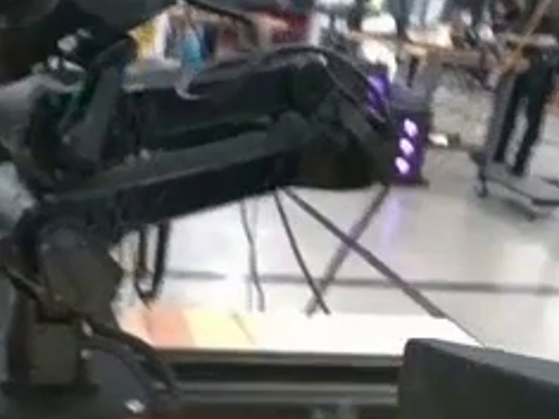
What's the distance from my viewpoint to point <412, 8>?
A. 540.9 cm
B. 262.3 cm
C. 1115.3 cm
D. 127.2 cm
A
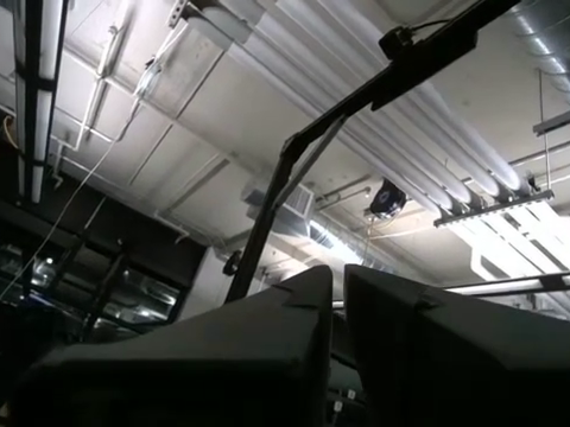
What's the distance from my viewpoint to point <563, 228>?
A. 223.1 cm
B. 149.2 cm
A
